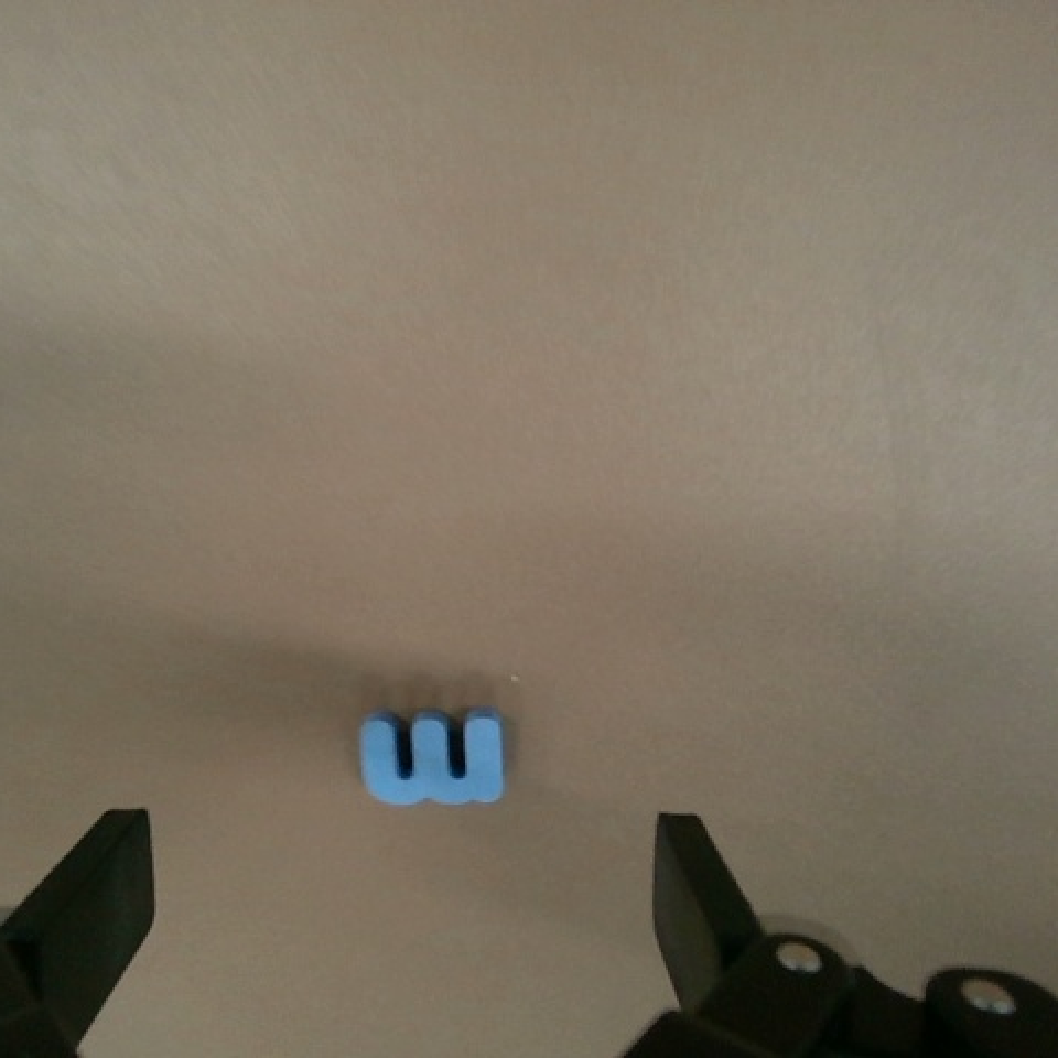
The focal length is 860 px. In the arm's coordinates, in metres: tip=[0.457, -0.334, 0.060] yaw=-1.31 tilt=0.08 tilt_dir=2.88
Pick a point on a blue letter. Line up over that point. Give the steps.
Blue letter: pixel (430, 759)
Spot straight below the gripper: (425, 743)
Gap right in the image: about 0.001 m
Gap up in the image: about -0.004 m
Image right, in the arm's axes = (cos(yaw), sin(yaw)) = (cos(-1.31), sin(-1.31)) = (0.258, -0.966)
Image up, in the arm's axes = (-sin(yaw), cos(yaw)) = (0.966, 0.258)
Move = gap right * image right + gap up * image up = 0.001 * (0.258, -0.966) + (-0.004) * (0.966, 0.258) = (-0.004, -0.002) m
Goal = tip + move = (0.457, -0.334) + (-0.004, -0.002) = (0.453, -0.336) m
Length of the move = sqrt((-0.004)^2 + (-0.002)^2) = 0.004 m
Lined up before the move (within 0.02 m)? 0.004 < 0.02, so yes
